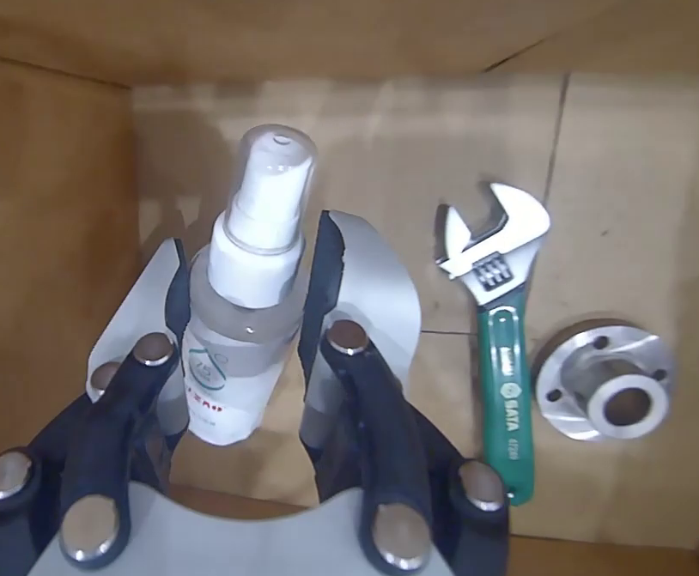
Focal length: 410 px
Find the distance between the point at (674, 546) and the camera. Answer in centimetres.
24.3
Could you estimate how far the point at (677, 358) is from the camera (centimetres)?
21.0
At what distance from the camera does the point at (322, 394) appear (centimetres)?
8.9
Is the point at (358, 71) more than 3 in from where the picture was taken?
yes
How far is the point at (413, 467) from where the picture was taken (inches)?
2.9
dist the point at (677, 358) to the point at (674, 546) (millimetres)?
110
